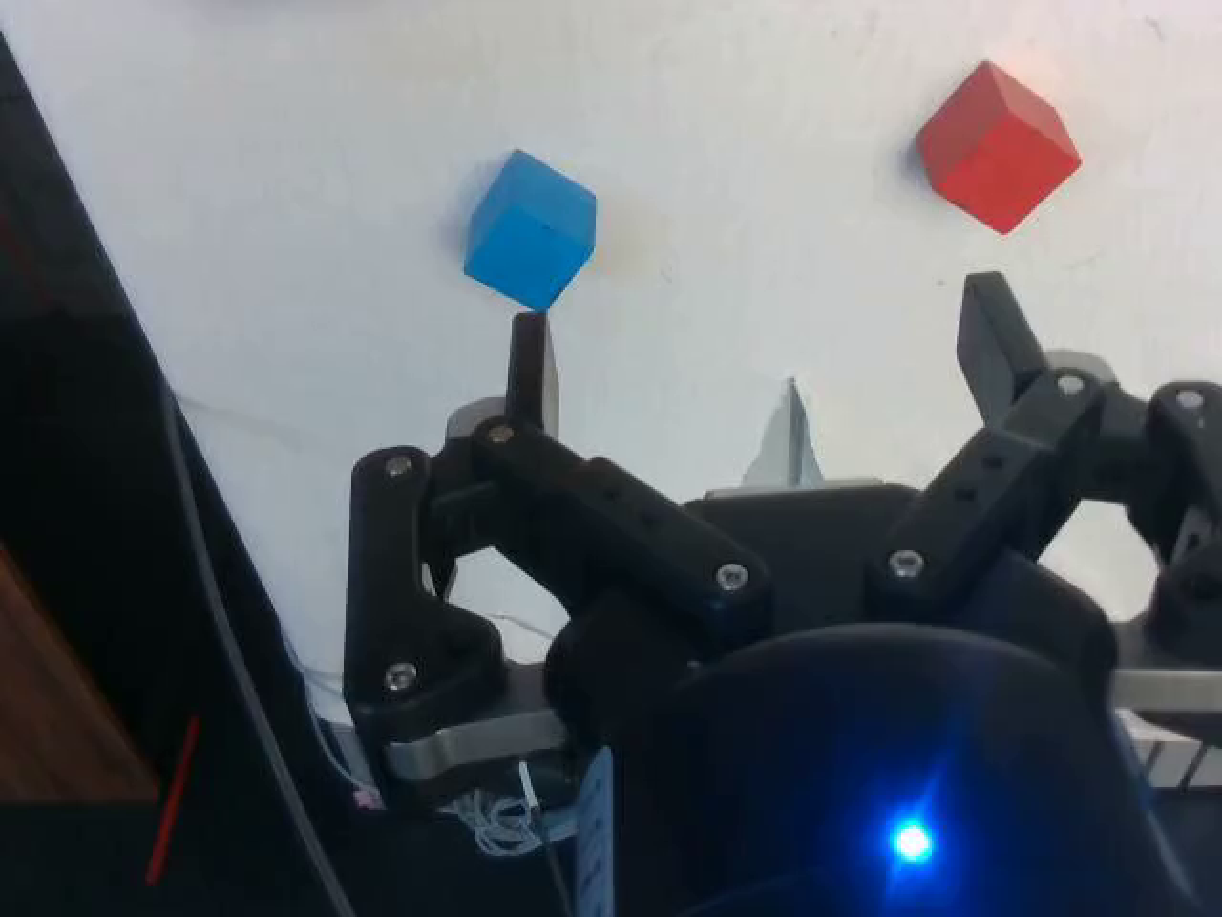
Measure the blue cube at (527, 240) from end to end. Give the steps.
True size ≈ 6.7 cm
Edges: (499, 290), (565, 178)
Size in the image = √((565 − 499)² + (290 − 178)²) = 130 px
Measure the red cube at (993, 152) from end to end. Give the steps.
True size ≈ 6.7 cm
Edges: (950, 200), (1043, 99)
Size in the image = √((1043 − 950)² + (200 − 99)²) = 137 px
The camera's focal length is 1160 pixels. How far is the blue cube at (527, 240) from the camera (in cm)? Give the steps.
Depth = focal length × true size / size in the image = 1160 × 6.7 / 130 = 59.8 cm
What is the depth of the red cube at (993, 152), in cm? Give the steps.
Depth = focal length × true size / size in the image = 1160 × 6.7 / 137 = 56.7 cm
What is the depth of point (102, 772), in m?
1.107
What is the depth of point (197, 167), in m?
0.597
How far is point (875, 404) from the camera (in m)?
0.710
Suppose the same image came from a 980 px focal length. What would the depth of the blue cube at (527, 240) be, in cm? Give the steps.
Depth = focal length × true size / size in the image = 980 × 6.7 / 130 = 50.5 cm
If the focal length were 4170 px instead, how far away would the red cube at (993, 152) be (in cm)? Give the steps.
Depth = focal length × true size / size in the image = 4170 × 6.7 / 137 = 203.9 cm
